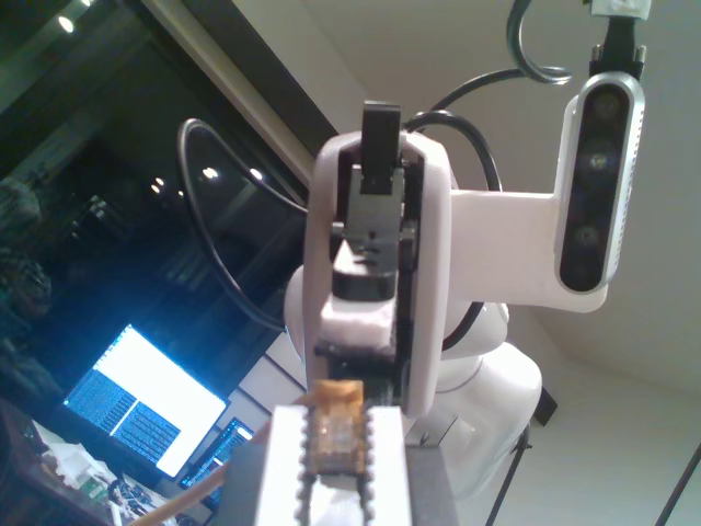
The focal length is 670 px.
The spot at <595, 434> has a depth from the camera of 9.5 feet.
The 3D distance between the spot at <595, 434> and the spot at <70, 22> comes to 9.1 feet.
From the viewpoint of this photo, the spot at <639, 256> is 7.9 feet away.
